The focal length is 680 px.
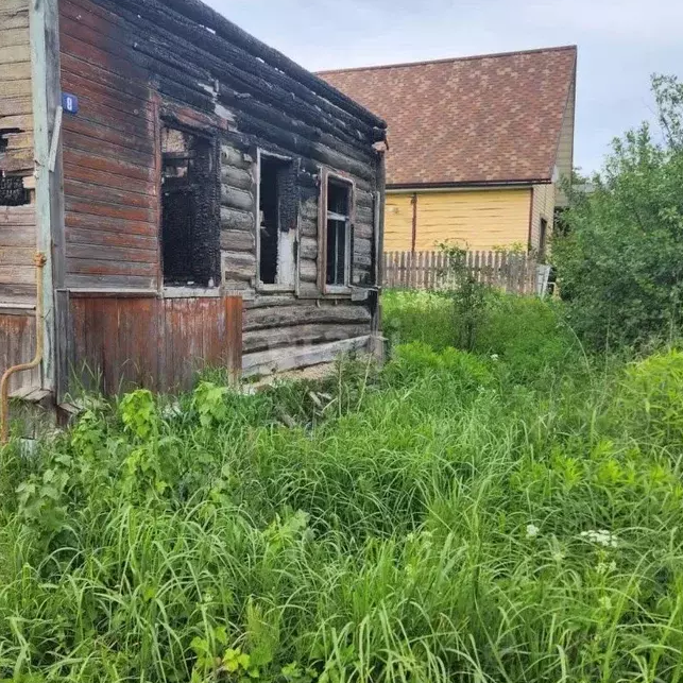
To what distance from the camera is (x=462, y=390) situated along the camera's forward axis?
21.6 ft

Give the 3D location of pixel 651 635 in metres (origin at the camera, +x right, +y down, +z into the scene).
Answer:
(1.12, 1.07, 2.45)

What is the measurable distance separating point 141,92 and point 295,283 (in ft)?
9.79

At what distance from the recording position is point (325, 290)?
847cm

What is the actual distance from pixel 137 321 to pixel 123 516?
2.49 meters

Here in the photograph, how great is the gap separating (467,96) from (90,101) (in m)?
18.9

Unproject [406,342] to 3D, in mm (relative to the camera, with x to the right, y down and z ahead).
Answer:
(1022, 17, 10681)

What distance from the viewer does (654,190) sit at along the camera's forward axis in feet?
27.2

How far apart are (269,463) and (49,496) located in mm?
1354

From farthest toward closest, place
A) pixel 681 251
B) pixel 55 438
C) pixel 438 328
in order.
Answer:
pixel 438 328
pixel 681 251
pixel 55 438

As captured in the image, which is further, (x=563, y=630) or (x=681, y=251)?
(x=681, y=251)

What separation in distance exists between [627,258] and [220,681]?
7.52 metres

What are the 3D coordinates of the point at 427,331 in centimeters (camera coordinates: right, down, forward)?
(140, -15, 1100)

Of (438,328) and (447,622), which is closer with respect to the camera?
(447,622)

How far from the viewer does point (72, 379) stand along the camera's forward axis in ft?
15.2

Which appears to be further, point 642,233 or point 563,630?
point 642,233

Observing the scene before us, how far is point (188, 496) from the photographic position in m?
3.73

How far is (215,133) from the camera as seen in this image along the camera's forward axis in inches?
245

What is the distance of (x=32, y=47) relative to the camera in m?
4.36

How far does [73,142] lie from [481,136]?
17030mm

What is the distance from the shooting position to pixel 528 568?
275 centimetres

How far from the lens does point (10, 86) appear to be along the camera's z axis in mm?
4473

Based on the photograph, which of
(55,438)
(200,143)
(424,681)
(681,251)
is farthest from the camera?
(681,251)
